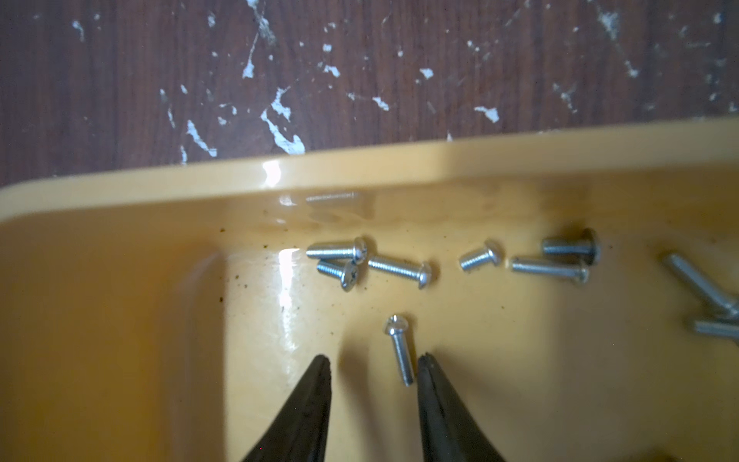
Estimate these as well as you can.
Input: So how far away from us is point x=224, y=246 in this picture?
Output: roughly 10.9 cm
Input: Nearer to camera: point x=145, y=159, or point x=642, y=95?
Output: point x=642, y=95
Input: Please tell me the depth of point x=640, y=371 as seen from the camera.
Output: roughly 9.1 cm
Input: the depth at point x=403, y=382?
Output: roughly 10.1 cm
